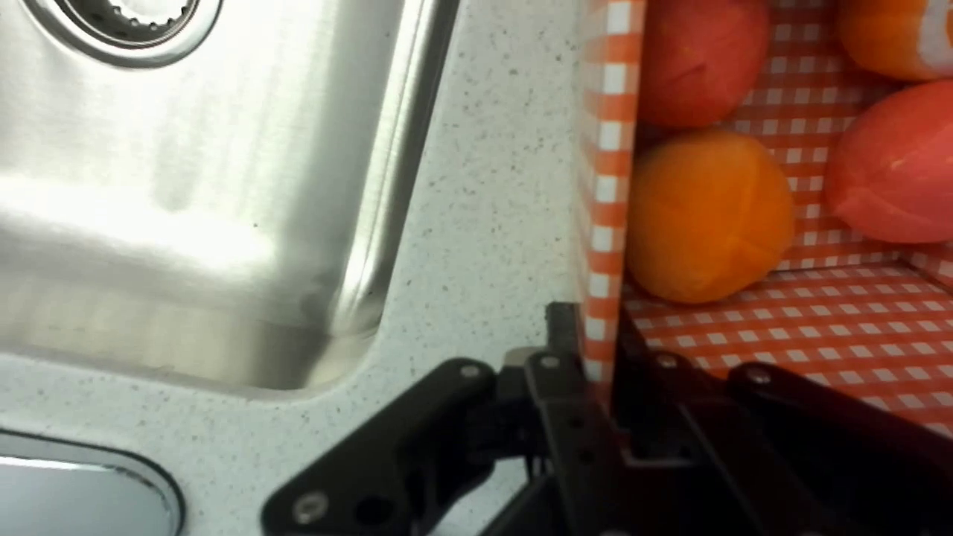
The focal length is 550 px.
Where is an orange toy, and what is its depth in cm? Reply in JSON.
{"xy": [709, 198], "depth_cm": 17.5}
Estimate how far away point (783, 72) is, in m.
0.20
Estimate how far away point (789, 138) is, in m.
0.21
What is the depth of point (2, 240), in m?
0.33
